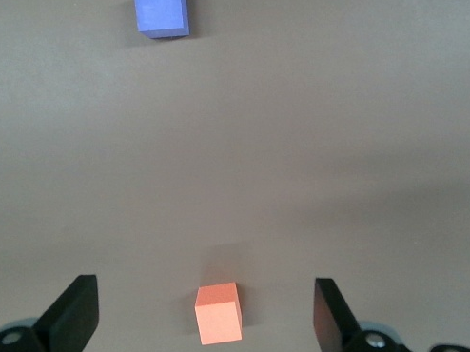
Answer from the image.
After spinning the image half a turn, is the blue block @ (162,18) on the left-hand side? no
If someone looks at this photo as it is, which side, left or right, should they search for the blue block @ (162,18)? left
